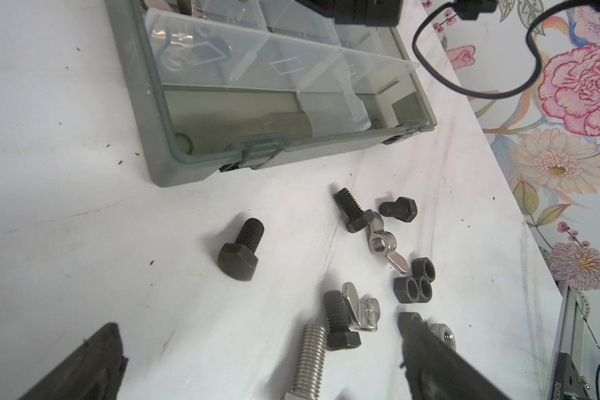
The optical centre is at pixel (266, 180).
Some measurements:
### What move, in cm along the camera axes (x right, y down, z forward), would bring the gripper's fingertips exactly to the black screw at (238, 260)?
(-1.4, -0.6, 6.6)

